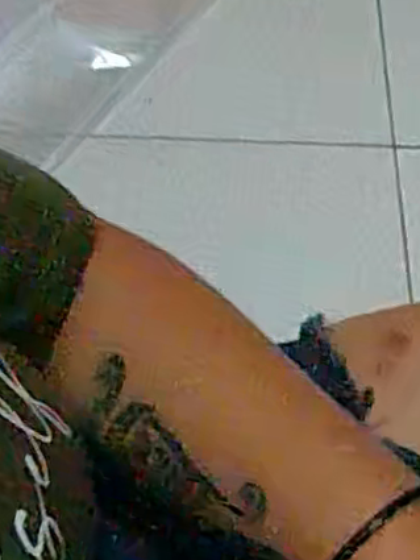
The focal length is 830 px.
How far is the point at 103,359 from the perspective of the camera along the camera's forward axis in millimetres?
307

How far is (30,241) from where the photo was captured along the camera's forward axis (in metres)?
0.298

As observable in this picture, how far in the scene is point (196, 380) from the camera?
0.311m

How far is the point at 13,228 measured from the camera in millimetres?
294

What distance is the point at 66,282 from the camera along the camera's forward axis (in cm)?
30.4

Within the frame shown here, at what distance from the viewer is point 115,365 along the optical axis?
1.007 feet

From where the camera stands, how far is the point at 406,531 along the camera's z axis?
0.260 m

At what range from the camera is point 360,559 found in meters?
0.259

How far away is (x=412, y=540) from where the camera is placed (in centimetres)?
25.9
